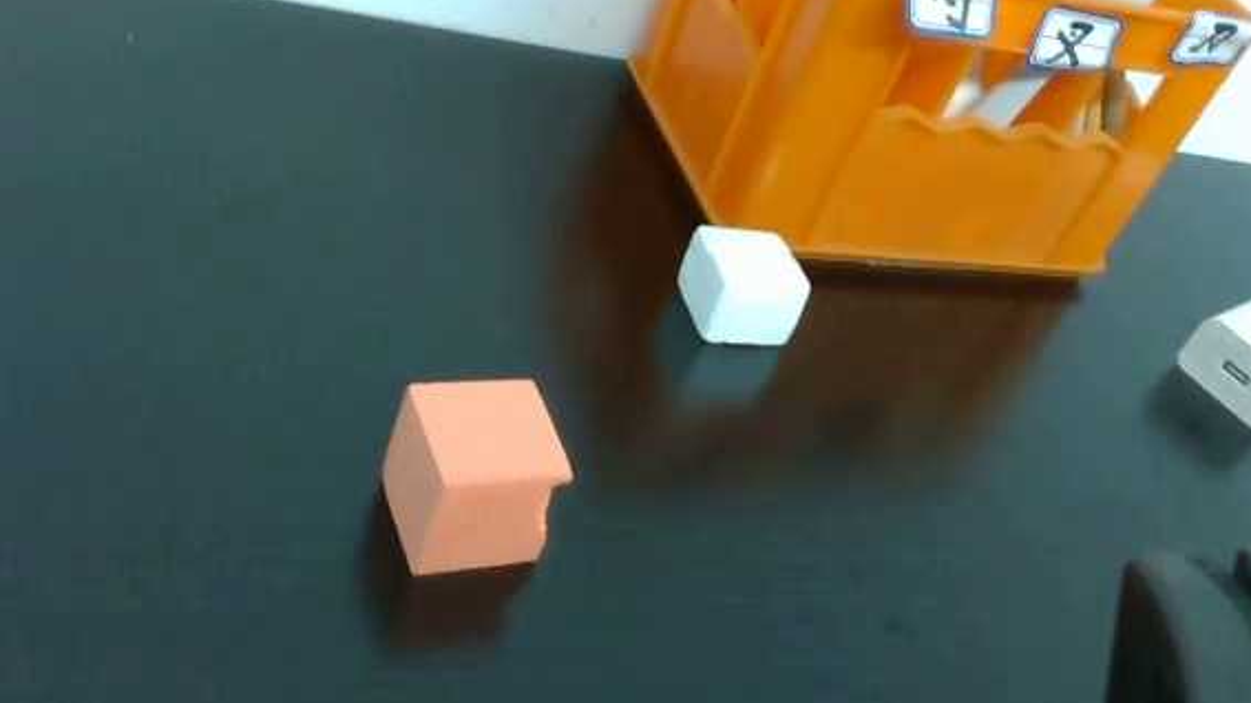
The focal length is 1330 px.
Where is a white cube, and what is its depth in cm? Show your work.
Location: (743, 284)
Edges: (678, 281), (808, 293)
Span in the image = sqrt((808 - 678)^2 + (293 - 281)^2) = 131 px
True span: about 5.0 cm
Distance from the camera = focal length * true span / span in the image = 1330 * 5.0 / 131 = 50.8 cm
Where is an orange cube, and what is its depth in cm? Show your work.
Location: (474, 465)
Edges: (467, 380), (487, 567)
Span in the image = sqrt((487 - 467)^2 + (567 - 380)^2) = 188 px
True span: about 5.2 cm
Distance from the camera = focal length * true span / span in the image = 1330 * 5.2 / 188 = 36.8 cm
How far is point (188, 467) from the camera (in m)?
0.360
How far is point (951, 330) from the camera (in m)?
0.556
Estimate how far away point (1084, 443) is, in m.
0.527
